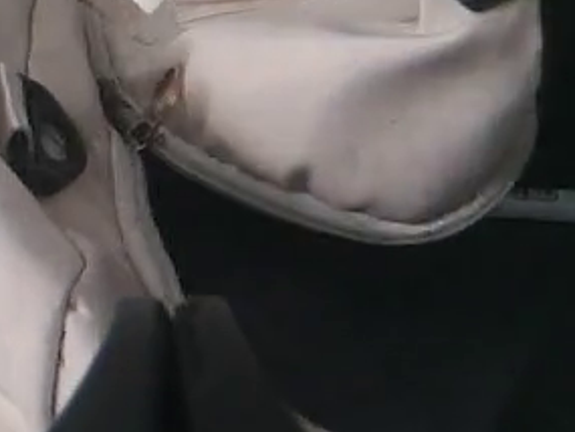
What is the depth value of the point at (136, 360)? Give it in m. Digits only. 0.099
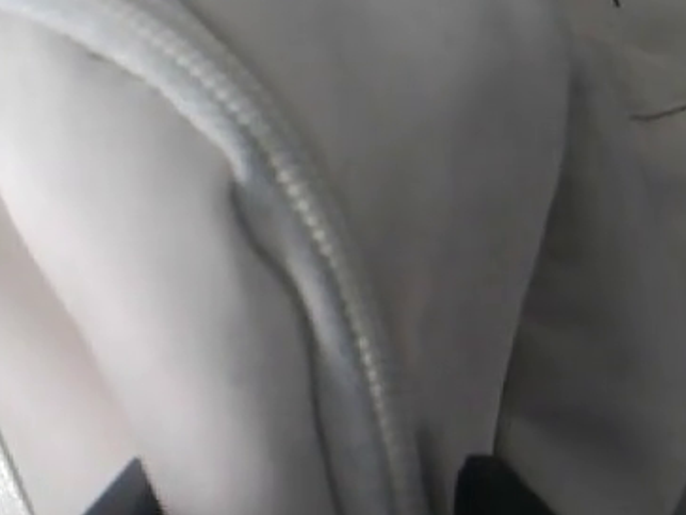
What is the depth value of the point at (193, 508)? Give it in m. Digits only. 0.100
